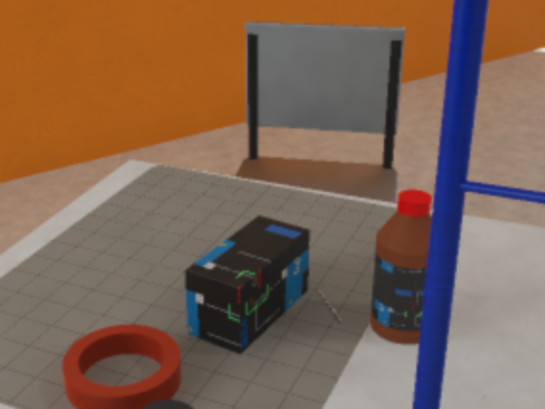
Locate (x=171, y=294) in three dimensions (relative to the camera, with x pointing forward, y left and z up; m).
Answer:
(0.852, 0.106, -0.095)

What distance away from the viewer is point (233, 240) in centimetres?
80.5

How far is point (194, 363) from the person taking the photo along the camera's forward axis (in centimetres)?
74.8

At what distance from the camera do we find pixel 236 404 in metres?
0.70

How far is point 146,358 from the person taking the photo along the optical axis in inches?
29.74

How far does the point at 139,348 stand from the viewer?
75.6 cm

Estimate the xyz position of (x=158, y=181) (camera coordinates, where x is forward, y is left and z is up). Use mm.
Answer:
(1103, 156, 31)

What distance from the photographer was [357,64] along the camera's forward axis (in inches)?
85.25

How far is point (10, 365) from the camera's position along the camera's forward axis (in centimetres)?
74.3

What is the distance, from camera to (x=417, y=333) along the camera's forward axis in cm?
77.3

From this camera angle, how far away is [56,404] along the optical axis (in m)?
0.70
